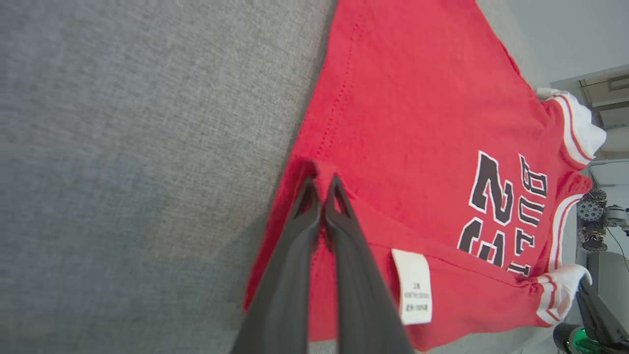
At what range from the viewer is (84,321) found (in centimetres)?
7.3

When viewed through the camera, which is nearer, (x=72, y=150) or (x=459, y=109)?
(x=72, y=150)

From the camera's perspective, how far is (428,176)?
148 millimetres

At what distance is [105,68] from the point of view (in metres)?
0.07

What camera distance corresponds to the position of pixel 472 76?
0.17 m

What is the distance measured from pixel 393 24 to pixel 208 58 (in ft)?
0.33

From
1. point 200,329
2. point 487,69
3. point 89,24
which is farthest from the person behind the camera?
point 487,69

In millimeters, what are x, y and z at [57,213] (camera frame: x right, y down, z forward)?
(-75, 12, 66)

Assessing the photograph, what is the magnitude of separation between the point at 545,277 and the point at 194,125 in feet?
1.20

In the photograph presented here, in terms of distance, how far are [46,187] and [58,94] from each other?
27 millimetres

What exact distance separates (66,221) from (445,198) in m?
0.18

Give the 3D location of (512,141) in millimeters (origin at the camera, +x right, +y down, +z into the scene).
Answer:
(180, -26, 214)

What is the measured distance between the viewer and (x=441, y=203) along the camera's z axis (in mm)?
157

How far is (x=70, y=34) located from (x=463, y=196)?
215 mm

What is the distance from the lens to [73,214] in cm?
6.8

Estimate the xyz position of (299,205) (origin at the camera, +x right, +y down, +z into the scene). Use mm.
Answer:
(-5, 12, 86)

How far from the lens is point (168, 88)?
0.08m

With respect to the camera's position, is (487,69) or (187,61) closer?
(187,61)

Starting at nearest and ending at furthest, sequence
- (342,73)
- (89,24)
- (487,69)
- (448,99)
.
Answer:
(89,24), (342,73), (448,99), (487,69)

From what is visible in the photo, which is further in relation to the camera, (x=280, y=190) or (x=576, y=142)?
(x=576, y=142)

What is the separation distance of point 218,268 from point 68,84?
0.245 ft

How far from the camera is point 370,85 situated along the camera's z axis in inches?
4.82

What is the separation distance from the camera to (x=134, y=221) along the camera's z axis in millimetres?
76
